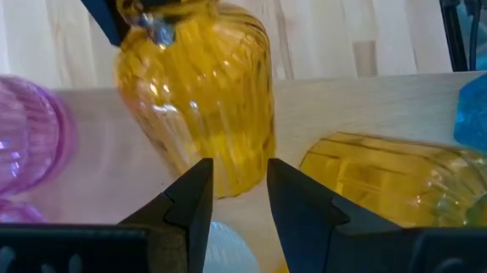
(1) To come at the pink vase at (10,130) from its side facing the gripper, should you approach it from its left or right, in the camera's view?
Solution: right
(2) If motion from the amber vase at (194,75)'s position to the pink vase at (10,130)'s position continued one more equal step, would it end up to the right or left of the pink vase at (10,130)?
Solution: left
